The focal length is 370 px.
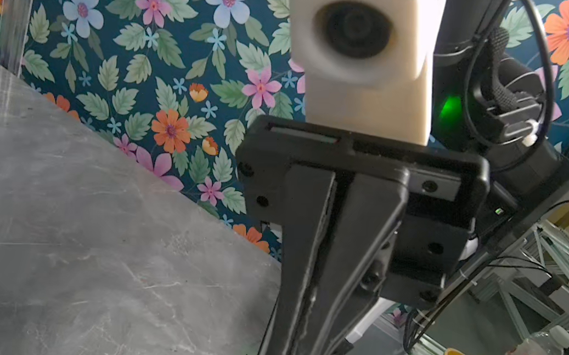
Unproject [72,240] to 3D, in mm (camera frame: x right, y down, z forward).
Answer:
(-307, 86, 516)

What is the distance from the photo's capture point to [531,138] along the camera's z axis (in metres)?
0.256

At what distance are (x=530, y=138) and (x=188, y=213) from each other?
0.577 metres

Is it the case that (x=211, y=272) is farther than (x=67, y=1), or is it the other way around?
(x=67, y=1)

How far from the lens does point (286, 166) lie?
0.515 ft

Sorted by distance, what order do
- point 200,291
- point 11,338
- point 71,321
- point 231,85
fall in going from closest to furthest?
point 11,338
point 71,321
point 200,291
point 231,85

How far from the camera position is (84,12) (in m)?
0.743

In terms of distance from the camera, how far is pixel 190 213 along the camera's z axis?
2.325ft

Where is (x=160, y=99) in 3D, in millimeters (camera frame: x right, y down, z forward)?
(-256, -144, 766)

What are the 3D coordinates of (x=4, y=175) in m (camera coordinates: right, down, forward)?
(-0.419, -0.002, 0.540)

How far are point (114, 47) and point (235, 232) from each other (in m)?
0.417

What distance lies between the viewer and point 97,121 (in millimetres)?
810

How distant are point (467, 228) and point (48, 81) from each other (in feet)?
2.958

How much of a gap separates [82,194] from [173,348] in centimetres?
28.9

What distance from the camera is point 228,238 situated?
712 mm

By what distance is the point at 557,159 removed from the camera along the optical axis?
368 millimetres

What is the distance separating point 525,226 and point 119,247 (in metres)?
0.545

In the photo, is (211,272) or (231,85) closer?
(211,272)

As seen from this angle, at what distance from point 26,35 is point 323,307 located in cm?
91.4

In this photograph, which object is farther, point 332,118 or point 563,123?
point 563,123

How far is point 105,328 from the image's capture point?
0.440 m

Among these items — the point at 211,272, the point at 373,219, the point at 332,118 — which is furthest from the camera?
the point at 211,272

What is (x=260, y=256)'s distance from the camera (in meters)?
0.725
